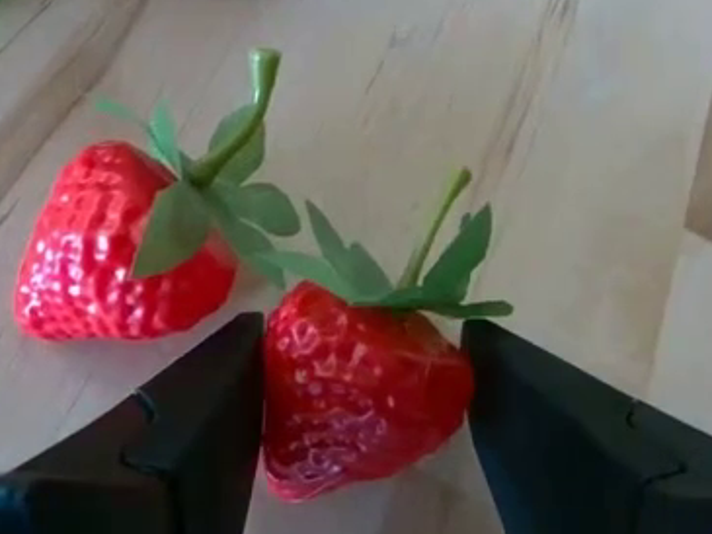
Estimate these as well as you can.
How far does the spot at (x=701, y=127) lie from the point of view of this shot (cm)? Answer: 14.2 cm
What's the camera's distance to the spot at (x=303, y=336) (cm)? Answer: 8.9 cm
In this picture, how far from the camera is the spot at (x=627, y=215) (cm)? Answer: 13.1 cm
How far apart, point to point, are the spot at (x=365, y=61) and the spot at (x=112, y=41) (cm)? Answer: 5.1 cm
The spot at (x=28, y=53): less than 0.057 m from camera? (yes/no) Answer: no
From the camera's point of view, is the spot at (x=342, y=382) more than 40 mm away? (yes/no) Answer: yes
